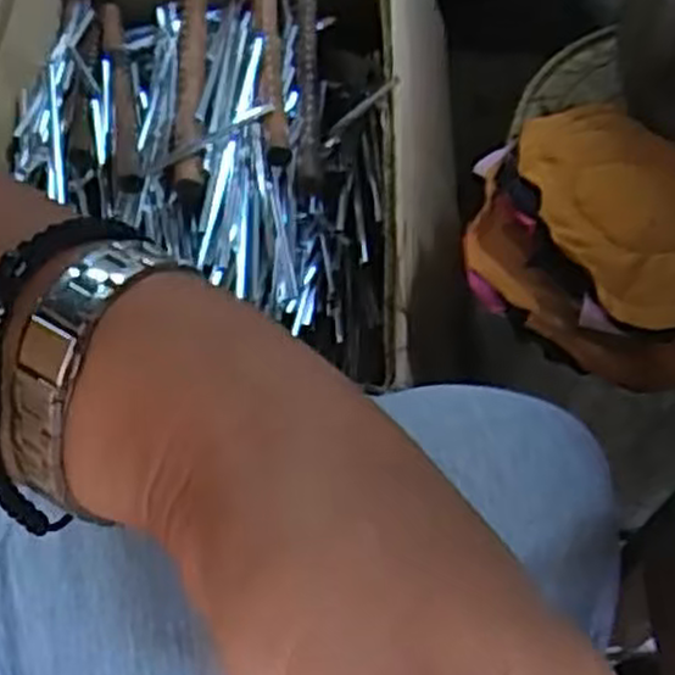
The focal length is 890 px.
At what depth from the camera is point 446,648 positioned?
125mm

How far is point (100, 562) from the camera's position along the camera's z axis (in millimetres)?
318

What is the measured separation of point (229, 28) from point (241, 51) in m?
0.05

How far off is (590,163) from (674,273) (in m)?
0.08

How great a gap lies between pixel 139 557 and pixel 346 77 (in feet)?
1.48

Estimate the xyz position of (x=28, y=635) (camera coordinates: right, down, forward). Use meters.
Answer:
(-0.111, 0.107, 0.300)

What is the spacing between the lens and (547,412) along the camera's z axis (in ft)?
1.23

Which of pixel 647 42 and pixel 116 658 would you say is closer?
pixel 116 658

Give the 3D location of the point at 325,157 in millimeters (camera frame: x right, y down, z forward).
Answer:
(-9, -121, 645)

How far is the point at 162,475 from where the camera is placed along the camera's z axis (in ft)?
0.56

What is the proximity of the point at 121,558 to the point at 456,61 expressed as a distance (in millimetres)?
903

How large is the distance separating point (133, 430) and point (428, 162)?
522mm

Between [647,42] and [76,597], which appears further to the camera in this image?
[647,42]

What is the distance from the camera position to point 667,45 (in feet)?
1.72

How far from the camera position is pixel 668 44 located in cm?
52.3

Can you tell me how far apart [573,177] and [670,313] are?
0.10 m

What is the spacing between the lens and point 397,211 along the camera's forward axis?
576mm

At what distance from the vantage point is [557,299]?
1.598ft

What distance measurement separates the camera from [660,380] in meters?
0.48

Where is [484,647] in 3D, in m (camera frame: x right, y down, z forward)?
(0.022, 0.046, 0.127)
